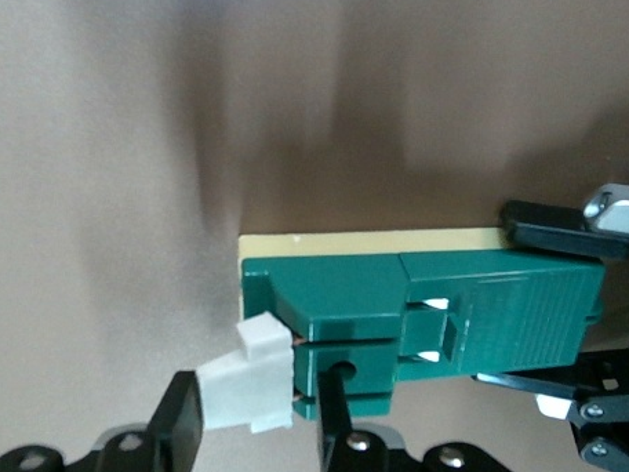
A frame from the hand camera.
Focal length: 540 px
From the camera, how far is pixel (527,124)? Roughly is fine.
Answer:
18 centimetres
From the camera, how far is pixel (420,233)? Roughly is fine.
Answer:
19 centimetres
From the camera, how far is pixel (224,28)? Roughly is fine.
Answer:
15 centimetres
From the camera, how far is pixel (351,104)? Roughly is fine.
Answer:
17 centimetres
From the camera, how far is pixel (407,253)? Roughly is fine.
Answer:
18 centimetres
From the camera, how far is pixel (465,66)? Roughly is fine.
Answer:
16 centimetres
